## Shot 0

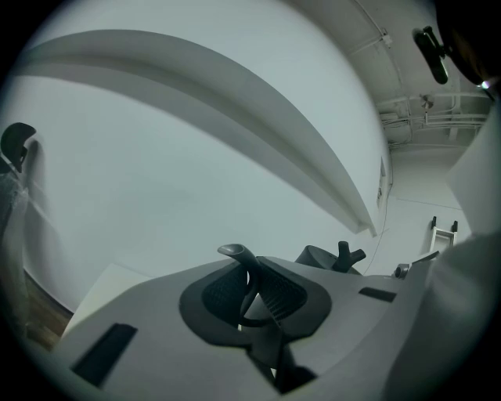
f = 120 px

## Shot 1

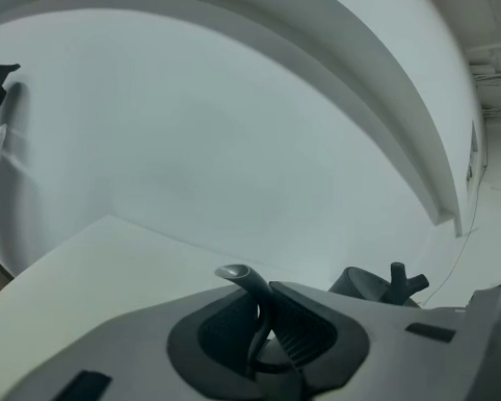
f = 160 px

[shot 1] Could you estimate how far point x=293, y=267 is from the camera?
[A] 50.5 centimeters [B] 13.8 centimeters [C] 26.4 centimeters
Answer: A
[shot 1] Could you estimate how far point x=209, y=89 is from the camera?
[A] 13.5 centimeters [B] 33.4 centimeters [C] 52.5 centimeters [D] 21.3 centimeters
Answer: B
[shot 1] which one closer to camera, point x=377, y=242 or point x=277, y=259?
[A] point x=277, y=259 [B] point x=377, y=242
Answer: A
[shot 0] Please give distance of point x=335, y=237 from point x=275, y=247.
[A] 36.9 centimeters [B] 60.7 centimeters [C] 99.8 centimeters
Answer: B
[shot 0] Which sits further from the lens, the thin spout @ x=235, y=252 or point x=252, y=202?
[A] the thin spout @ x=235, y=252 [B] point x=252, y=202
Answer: B
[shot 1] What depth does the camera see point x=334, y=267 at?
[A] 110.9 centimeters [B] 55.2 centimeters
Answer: B
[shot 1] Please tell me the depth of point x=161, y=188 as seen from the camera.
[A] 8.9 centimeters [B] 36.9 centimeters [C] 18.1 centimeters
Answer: B
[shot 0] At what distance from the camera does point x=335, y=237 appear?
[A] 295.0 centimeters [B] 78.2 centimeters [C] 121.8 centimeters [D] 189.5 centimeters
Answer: B
